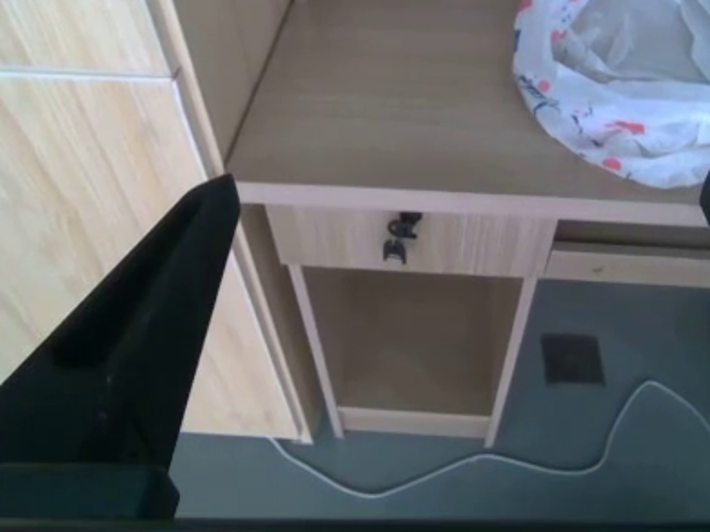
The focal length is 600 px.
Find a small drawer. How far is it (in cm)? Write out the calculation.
Pixel: (467, 244)
Endpoints: (275, 236), (549, 248)
Span in pixels = sqrt((549 - 275)^2 + (248 - 236)^2) = 274 px
True span ≈ 28.5 cm
Depth = focal length * true span / span in pixels = 600 * 28.5 / 274 = 62.4 cm
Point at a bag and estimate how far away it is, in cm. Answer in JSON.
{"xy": [660, 53], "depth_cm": 67.1}
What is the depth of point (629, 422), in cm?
108.5
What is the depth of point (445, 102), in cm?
62.3
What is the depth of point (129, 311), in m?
0.09
